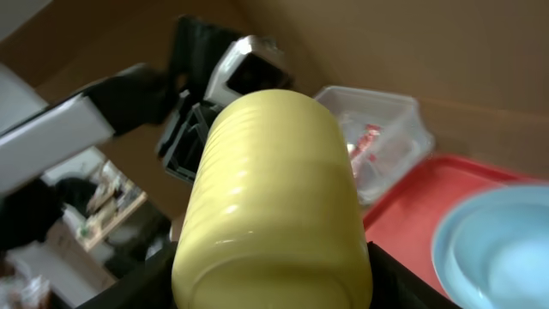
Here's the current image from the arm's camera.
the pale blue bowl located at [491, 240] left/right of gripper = right
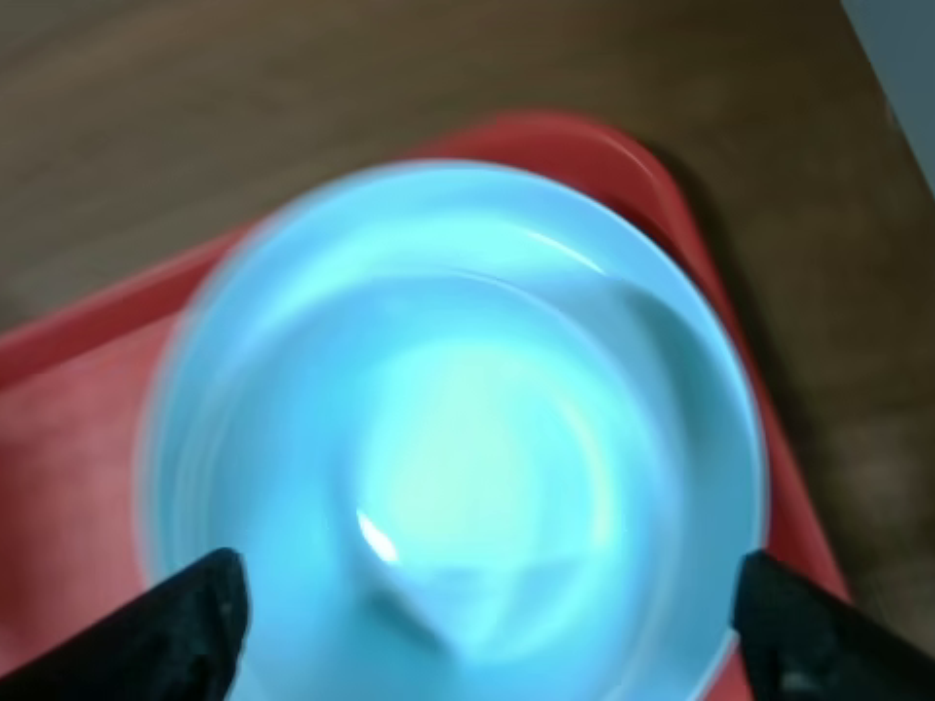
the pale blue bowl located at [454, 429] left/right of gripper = left
